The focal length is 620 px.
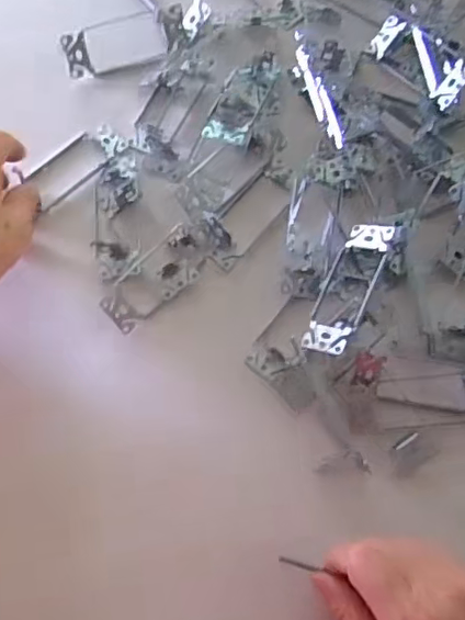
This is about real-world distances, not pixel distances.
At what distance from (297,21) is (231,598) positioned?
0.485 meters

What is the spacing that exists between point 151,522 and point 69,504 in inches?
2.48

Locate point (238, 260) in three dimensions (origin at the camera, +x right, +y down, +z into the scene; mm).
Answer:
(4, -39, 494)

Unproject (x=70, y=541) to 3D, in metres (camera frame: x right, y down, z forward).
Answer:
(-0.119, 0.170, 0.440)

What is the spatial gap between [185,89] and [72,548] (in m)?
0.386

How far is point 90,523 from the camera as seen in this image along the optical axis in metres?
0.445

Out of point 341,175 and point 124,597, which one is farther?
point 341,175

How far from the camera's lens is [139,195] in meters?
0.497

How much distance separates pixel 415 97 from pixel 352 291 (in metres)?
0.175

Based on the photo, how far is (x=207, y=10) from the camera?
552mm

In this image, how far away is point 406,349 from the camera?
0.472 meters

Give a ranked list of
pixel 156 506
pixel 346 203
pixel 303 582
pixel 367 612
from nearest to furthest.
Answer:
1. pixel 367 612
2. pixel 303 582
3. pixel 156 506
4. pixel 346 203

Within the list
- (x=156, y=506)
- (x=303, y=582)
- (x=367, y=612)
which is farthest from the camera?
(x=156, y=506)

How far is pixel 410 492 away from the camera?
430 millimetres

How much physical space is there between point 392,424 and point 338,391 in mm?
44

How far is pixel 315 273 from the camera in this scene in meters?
0.485

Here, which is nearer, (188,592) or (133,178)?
(188,592)

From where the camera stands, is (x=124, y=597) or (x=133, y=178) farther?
(x=133, y=178)

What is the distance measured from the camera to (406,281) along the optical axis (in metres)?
0.480

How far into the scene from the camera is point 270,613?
16.19 inches

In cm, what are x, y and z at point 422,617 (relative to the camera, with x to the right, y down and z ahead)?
(10.7, 17.2, 34.2)

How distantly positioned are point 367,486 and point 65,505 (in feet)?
0.723

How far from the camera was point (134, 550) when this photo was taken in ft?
1.445
